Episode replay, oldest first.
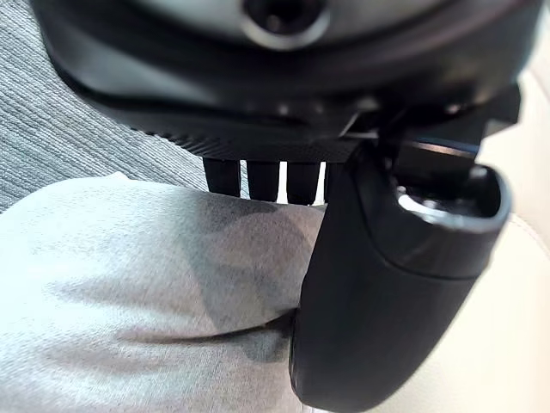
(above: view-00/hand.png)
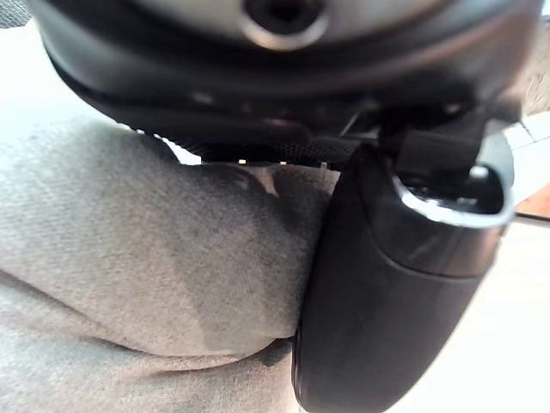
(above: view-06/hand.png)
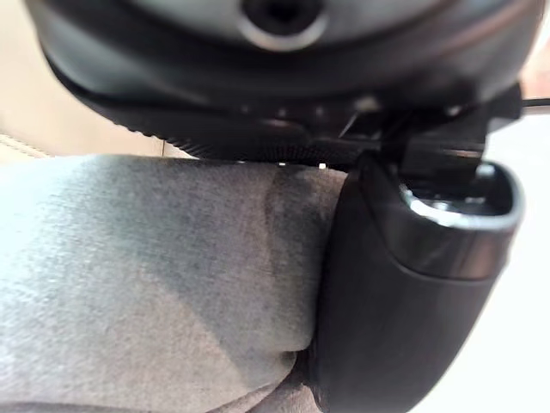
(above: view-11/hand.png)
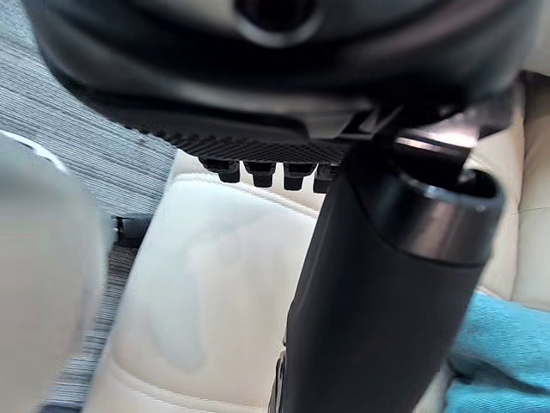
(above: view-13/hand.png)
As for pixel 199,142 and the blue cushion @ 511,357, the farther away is the blue cushion @ 511,357.
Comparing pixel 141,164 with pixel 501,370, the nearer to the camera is pixel 501,370.
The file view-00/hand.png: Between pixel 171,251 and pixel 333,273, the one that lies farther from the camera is pixel 171,251.
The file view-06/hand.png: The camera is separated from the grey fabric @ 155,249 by 62 mm.
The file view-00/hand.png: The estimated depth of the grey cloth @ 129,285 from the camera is 82 mm.
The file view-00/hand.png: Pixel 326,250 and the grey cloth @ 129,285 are 64 mm apart.
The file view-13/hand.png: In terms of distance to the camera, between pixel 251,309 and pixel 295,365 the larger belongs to pixel 251,309.
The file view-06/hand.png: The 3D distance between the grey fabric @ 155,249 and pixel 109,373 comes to 38 mm.
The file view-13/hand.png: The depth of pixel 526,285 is 459 mm.
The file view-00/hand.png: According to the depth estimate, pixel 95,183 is 94 mm from the camera.
